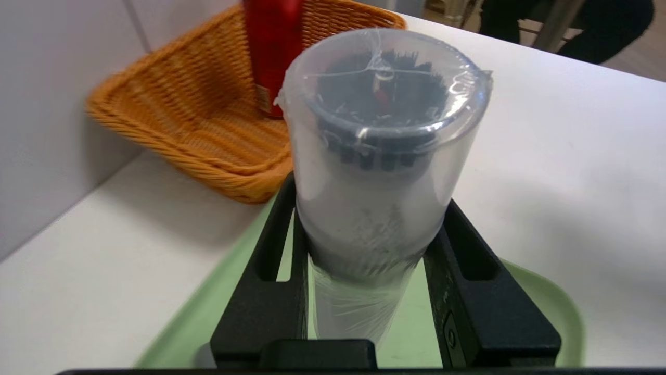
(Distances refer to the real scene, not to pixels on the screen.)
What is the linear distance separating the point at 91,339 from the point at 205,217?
125mm

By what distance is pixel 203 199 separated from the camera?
33.0cm

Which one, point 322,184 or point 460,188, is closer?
point 322,184

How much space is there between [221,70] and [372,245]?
346mm

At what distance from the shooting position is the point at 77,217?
1.036ft

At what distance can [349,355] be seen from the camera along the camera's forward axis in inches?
2.72

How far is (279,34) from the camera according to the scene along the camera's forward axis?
30.4cm

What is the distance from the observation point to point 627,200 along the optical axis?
1.093 ft

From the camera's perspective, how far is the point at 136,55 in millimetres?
311

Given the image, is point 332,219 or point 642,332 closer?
point 332,219

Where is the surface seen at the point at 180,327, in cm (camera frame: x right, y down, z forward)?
(-11.4, 10.4, 25.0)

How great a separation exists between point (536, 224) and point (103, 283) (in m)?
0.388

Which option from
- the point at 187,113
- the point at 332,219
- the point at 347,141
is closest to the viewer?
the point at 347,141

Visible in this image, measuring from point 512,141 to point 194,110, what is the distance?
14.27 inches

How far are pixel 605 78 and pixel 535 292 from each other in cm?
37.6

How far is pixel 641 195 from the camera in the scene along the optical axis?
0.337 m

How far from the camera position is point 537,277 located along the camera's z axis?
273 millimetres

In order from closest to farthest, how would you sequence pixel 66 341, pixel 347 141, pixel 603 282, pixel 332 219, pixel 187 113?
1. pixel 347 141
2. pixel 332 219
3. pixel 66 341
4. pixel 603 282
5. pixel 187 113

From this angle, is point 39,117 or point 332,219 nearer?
point 332,219

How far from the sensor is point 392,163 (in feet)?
0.258

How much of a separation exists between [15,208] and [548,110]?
56.7cm

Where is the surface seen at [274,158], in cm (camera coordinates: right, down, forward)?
(-4.2, -2.3, 24.7)

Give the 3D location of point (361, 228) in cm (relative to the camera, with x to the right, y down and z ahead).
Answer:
(0.8, 1.1, 9.6)
